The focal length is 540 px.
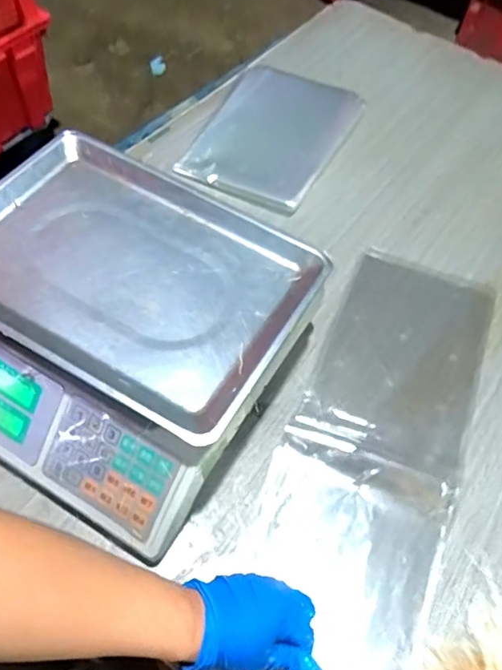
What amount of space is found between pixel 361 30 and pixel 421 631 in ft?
3.33

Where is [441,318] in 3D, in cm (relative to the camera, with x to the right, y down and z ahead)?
(23.5, -2.0, 67.4)

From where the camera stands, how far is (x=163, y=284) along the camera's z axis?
525 mm

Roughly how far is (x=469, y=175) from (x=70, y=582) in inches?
31.50

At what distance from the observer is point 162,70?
221.1 centimetres

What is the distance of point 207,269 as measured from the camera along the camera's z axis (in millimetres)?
544

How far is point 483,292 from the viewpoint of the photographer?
0.71 meters

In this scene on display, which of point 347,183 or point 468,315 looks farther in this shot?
point 347,183

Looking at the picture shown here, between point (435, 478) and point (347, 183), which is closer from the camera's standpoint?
point (435, 478)

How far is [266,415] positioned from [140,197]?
0.886ft

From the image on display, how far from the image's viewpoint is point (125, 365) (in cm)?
47.2

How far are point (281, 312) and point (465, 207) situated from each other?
0.45 m

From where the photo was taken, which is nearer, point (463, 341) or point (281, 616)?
point (281, 616)

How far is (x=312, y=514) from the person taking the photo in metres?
0.53

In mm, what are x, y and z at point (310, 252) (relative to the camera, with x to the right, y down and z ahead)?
(60, -83, 550)

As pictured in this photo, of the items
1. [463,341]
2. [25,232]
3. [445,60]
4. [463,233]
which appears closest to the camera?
[25,232]

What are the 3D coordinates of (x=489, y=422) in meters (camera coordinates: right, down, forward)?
(0.263, 0.097, 0.601)

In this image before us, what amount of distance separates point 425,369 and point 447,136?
1.499ft

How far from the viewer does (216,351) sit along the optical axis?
48.8 centimetres

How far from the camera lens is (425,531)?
0.52 metres

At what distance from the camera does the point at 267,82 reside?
93.1cm

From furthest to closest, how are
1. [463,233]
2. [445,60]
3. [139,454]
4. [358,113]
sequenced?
1. [445,60]
2. [358,113]
3. [463,233]
4. [139,454]

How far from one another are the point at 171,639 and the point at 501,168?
32.47 inches
